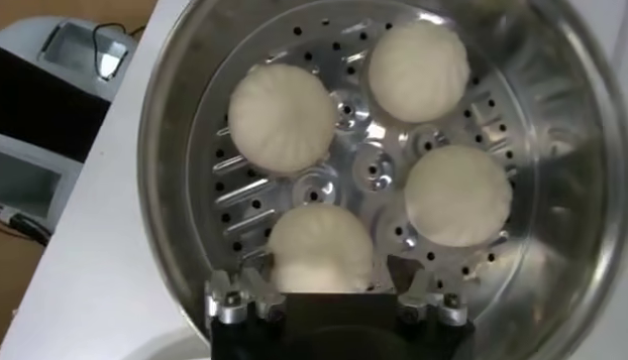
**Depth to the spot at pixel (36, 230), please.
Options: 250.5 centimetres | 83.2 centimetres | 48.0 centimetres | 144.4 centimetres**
83.2 centimetres

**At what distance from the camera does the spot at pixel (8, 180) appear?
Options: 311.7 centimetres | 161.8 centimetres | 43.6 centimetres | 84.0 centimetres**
84.0 centimetres

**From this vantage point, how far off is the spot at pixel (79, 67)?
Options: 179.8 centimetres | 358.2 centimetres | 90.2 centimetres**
90.2 centimetres

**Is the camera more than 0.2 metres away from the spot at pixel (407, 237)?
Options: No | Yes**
Yes

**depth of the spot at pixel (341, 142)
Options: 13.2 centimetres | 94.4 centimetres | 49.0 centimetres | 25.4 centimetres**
25.4 centimetres

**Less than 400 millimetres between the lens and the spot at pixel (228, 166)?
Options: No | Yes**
Yes

